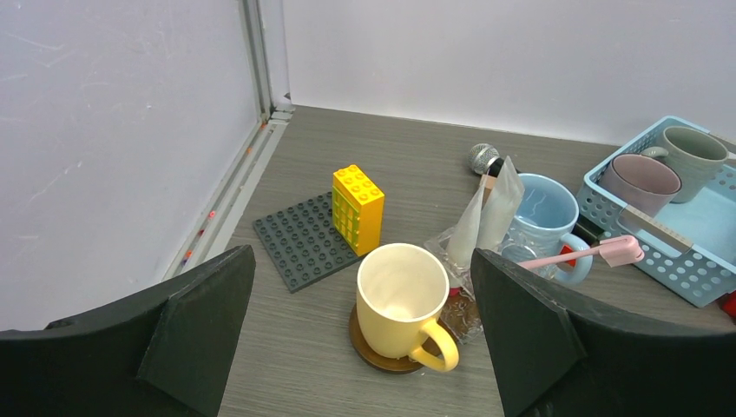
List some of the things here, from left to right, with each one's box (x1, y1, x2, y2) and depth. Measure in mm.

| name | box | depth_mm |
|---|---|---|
| yellow toy brick block | [332, 164, 384, 256] | 426 |
| brown round coaster | [349, 306, 441, 374] | 376 |
| yellow mug | [357, 243, 459, 372] | 392 |
| silver black microphone | [468, 143, 500, 175] | 597 |
| light blue mug | [499, 173, 593, 284] | 478 |
| pink plastic brush | [519, 235, 644, 269] | 306 |
| light blue plastic basket | [576, 116, 736, 308] | 432 |
| mauve cup | [598, 154, 682, 233] | 533 |
| gray green mug | [641, 126, 729, 203] | 596 |

